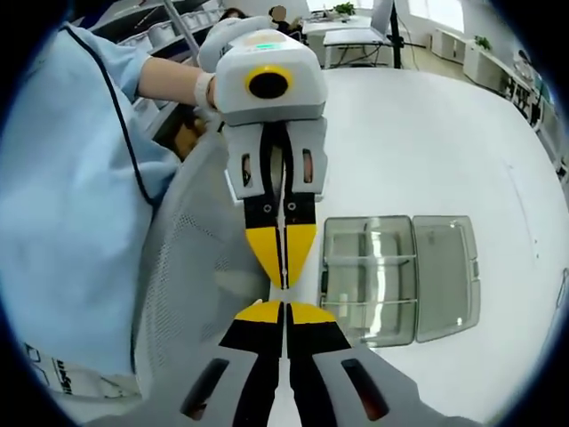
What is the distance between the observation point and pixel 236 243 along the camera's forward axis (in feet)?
0.959

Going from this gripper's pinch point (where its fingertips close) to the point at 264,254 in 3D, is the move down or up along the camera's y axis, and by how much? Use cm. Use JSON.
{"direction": "up", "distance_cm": 3.6}

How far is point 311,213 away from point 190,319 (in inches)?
8.85

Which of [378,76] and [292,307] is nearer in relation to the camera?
[292,307]

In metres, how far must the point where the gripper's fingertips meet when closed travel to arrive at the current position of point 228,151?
0.121

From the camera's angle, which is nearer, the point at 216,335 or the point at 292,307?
the point at 292,307

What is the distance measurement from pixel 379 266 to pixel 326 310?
9.3 cm

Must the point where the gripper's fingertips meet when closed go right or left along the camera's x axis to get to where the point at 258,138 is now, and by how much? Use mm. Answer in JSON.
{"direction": "left", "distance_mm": 24}

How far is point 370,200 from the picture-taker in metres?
0.275

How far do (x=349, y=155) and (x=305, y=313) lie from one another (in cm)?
30.9

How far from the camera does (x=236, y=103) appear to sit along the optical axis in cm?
10.2

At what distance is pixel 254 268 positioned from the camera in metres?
0.302

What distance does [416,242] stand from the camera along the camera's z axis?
0.654 feet

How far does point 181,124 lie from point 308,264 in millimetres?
1724

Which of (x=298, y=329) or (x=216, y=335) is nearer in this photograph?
(x=298, y=329)

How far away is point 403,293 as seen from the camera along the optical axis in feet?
0.655

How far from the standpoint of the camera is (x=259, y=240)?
0.411 ft

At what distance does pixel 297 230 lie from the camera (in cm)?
12.5

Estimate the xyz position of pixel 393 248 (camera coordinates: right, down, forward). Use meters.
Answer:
(0.154, 0.044, 0.233)

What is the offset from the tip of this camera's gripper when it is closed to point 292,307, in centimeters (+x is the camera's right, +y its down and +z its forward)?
(0.0, -1.1, -2.8)

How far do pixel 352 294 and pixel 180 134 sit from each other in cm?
173.9

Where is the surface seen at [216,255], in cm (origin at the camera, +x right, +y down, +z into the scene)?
(-10.3, 5.8, 26.6)

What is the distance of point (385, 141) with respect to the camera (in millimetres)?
314

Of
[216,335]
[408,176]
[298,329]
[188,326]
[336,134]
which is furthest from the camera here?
[336,134]

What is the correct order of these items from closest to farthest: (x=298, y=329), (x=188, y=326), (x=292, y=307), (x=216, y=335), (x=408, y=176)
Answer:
(x=298, y=329), (x=292, y=307), (x=188, y=326), (x=216, y=335), (x=408, y=176)

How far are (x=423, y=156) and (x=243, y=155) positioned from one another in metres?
0.339

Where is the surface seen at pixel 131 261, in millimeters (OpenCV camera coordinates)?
(-165, 48, 147)
